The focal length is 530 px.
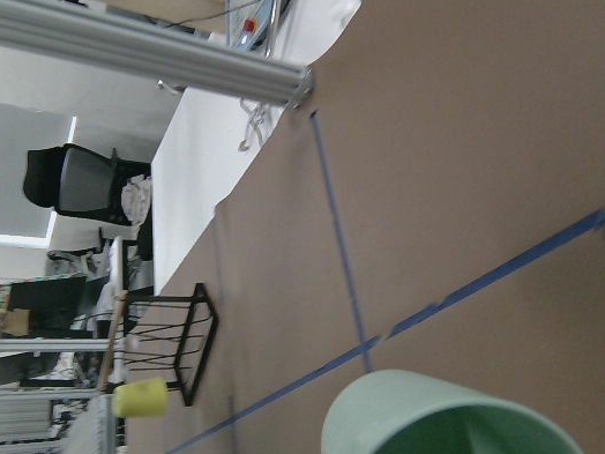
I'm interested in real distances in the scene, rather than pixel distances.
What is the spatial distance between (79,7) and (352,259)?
1.449ft

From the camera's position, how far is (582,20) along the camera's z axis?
16.56 inches

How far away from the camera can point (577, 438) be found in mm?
391

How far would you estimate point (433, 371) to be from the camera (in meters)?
0.519

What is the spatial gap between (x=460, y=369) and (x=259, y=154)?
21.56 inches

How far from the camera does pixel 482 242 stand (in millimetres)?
483

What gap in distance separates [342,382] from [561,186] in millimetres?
353

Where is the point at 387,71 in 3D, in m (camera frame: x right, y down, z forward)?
(0.099, -0.182, 0.629)

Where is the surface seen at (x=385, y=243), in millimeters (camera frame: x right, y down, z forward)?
(92, 18, 602)

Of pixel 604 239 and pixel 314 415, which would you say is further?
pixel 314 415

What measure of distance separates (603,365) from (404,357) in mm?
210

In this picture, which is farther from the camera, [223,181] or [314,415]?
[223,181]

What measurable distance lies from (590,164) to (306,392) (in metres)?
0.466

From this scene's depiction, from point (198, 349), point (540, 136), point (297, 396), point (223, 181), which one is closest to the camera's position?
point (540, 136)

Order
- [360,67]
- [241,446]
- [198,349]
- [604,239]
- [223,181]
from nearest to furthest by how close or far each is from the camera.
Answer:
[604,239] < [360,67] < [241,446] < [198,349] < [223,181]

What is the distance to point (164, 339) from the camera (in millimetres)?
1248

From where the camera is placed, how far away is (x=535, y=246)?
0.436 metres

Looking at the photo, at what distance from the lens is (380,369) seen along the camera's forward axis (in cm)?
58.8

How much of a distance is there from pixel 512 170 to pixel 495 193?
24 mm

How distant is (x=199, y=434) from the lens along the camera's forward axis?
1.053 metres

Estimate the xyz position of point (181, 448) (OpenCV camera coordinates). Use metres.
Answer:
(-0.261, 0.479, 1.137)

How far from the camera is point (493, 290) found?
0.468 metres

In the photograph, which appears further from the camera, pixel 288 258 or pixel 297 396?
pixel 288 258
